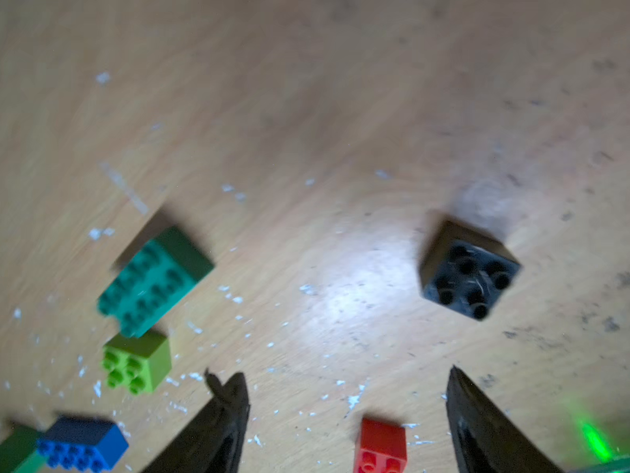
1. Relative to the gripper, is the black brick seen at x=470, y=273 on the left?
No.
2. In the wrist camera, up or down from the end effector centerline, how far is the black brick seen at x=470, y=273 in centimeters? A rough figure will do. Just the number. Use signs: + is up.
2
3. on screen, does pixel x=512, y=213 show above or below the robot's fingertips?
Above.
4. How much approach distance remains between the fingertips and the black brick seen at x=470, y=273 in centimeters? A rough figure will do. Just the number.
3
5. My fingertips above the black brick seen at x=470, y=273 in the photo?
No.
